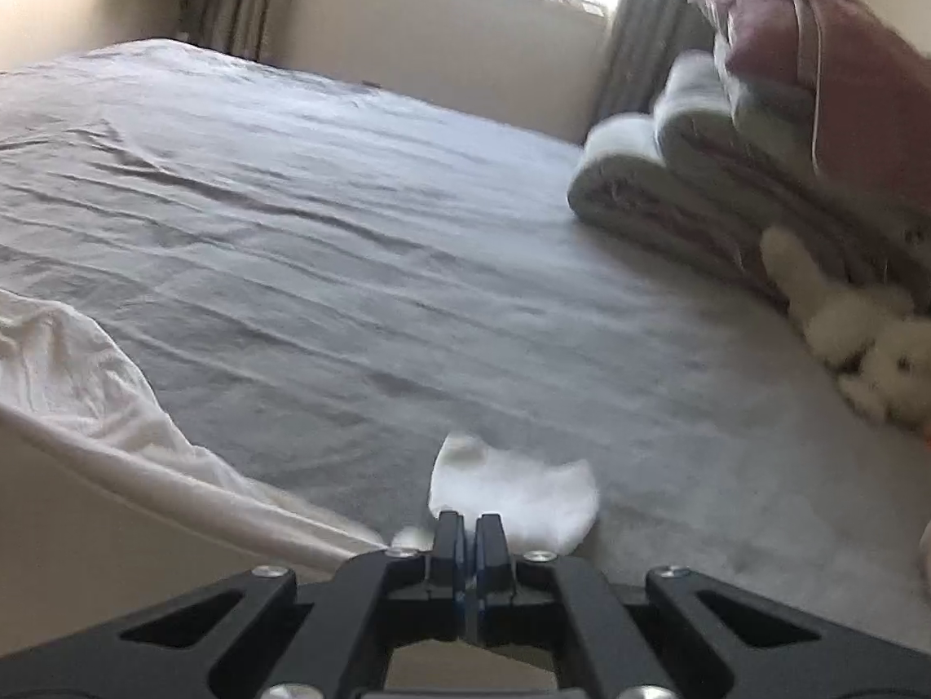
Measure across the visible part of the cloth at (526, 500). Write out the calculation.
Actual size ~ 9.2 cm
Edges: (430, 479), (597, 517)
Size in the image = sqrt((597 - 430)**2 + (517 - 479)**2) = 171 px
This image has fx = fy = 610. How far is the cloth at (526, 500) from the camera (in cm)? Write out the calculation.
Depth = focal length * actual size / size in the image = 610 * 9.2 / 171 = 32.8 cm
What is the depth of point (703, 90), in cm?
93.6
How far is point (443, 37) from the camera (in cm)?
234.7
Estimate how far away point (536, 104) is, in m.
2.43
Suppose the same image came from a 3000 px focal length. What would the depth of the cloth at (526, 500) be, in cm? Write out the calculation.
Depth = focal length * actual size / size in the image = 3000 * 9.2 / 171 = 161.4 cm
